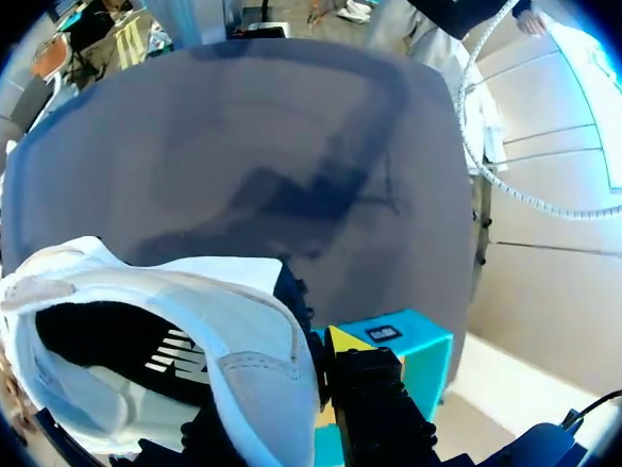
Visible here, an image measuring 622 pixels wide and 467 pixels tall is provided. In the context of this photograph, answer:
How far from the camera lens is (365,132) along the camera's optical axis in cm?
41.7

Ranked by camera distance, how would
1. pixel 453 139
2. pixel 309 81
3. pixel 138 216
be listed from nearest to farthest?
pixel 138 216 → pixel 309 81 → pixel 453 139

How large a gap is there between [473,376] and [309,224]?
171.2 cm

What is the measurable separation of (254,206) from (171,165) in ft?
0.60

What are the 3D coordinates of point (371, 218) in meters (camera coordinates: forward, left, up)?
(0.423, -0.117, 0.029)

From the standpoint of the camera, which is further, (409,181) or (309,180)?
(409,181)

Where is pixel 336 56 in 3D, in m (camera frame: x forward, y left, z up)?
(0.400, -0.059, 0.409)

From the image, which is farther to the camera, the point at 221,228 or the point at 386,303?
the point at 386,303

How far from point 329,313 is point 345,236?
0.487ft

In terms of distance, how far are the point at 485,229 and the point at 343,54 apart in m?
1.72

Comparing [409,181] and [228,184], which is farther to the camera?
[409,181]

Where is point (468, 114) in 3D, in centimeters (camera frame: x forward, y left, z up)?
(116.8, -114.2, 87.9)

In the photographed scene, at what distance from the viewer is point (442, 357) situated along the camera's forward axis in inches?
12.69

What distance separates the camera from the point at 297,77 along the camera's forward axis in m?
0.39

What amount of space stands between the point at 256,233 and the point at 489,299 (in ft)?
5.55

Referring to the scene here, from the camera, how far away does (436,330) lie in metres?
0.33

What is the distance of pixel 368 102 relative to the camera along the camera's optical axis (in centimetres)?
41.8

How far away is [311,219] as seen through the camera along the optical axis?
1.310 ft

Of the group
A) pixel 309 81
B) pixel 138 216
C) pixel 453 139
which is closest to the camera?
pixel 138 216

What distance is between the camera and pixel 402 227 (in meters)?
0.44

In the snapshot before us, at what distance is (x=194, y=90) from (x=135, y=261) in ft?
1.17

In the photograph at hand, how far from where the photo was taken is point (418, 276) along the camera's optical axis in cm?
44.9

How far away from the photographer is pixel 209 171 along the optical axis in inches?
14.22
